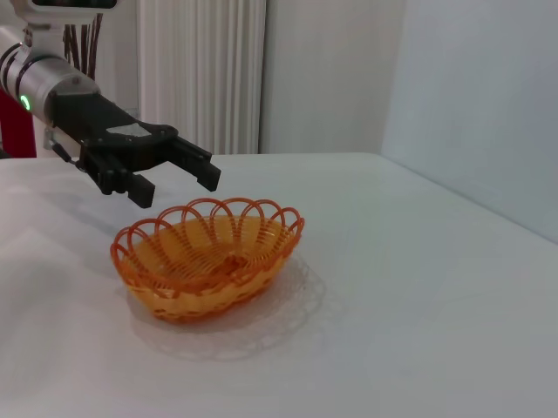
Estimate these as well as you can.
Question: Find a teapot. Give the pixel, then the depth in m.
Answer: I can't tell, because I don't see any teapot.

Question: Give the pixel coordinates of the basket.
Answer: x=214, y=292

